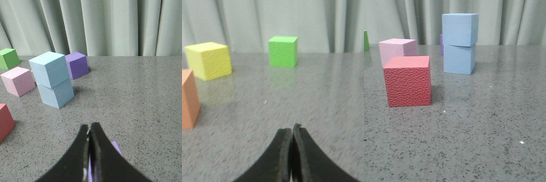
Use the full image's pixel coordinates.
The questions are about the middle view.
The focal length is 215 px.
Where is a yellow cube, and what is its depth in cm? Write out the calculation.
Location: (208, 61)
Edges: (188, 64), (230, 57)
Apparent size = sqrt((230 - 188)^2 + (64 - 57)^2) = 43 px
Real size ≈ 8.7 cm
Distance = focal length * real size / apparent size = 215 * 8.7 / 43 = 43.5 cm
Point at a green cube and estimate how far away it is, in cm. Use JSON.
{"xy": [283, 51], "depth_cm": 49.3}
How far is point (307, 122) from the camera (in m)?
0.290
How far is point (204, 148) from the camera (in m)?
0.244
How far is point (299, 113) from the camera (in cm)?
31.0
